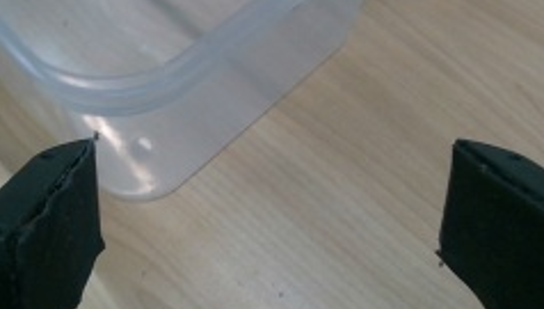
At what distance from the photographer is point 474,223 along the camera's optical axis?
91 mm

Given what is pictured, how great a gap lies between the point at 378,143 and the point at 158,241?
122 mm

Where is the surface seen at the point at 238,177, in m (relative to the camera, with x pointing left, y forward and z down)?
(0.017, 0.244, 0.011)

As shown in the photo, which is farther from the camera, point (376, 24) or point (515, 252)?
point (376, 24)

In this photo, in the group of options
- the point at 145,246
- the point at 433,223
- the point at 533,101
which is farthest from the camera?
the point at 533,101

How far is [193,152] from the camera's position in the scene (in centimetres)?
24.2

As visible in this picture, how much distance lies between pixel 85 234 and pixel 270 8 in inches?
4.35

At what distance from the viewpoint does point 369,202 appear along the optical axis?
24.8 centimetres

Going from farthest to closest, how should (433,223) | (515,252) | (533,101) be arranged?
(533,101) > (433,223) > (515,252)

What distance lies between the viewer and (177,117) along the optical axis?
0.759 feet

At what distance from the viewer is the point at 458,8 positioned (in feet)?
1.038

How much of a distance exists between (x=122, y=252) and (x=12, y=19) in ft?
0.499

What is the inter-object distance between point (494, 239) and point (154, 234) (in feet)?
0.552

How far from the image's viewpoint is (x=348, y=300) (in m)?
0.225

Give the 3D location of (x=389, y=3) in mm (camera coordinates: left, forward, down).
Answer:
(-72, 310, -93)

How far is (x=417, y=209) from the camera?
250mm

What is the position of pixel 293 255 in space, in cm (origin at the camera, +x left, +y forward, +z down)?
(-0.9, 23.0, 4.6)

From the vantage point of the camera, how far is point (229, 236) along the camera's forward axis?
9.06 inches

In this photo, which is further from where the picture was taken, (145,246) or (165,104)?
(145,246)

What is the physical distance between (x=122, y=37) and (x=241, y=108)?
0.084 metres

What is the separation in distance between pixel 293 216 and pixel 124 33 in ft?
0.457

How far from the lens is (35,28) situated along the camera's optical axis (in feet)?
0.873

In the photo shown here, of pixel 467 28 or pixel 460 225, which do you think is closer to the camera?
pixel 460 225
